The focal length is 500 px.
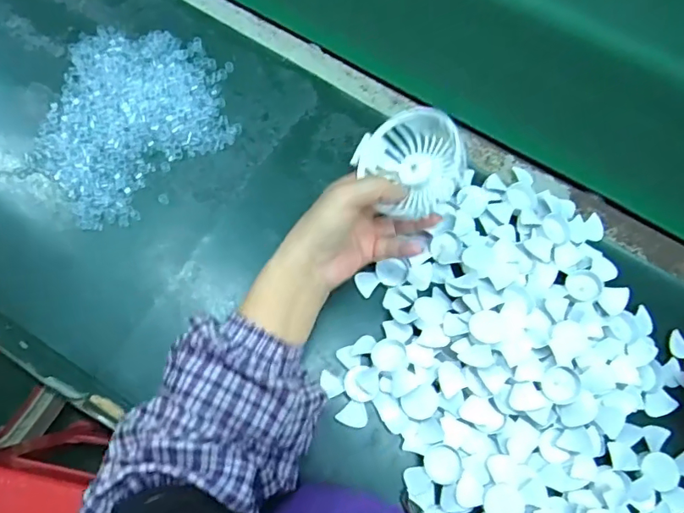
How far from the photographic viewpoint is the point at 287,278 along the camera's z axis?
38.9 cm

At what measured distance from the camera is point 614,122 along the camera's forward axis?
1116 millimetres

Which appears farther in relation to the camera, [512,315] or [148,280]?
[148,280]

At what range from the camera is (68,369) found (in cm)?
45.3

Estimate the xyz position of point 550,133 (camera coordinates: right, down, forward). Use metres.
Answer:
(0.545, -0.322, 1.327)

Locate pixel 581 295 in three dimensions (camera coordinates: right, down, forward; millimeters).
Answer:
(223, 36, 475)

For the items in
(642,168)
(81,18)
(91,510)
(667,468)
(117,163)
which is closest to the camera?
(91,510)

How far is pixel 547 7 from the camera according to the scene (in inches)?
41.25

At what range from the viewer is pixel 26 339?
1.497 ft

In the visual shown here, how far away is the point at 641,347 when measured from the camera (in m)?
0.47

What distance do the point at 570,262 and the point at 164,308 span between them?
0.40 m

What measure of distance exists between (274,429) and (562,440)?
0.831ft

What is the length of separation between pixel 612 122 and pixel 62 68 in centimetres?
107.9

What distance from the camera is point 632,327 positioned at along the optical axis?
47.3 centimetres

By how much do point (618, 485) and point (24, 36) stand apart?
75.7cm

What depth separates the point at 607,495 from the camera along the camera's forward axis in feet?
1.40

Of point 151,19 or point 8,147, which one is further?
point 151,19

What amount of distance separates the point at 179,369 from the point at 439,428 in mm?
226

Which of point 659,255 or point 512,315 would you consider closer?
point 512,315

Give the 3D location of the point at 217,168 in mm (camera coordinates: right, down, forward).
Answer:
(-130, -91, 514)

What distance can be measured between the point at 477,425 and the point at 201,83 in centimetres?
44.5

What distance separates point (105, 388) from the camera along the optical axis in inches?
17.65

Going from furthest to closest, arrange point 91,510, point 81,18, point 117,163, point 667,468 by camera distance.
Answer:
point 81,18
point 117,163
point 667,468
point 91,510
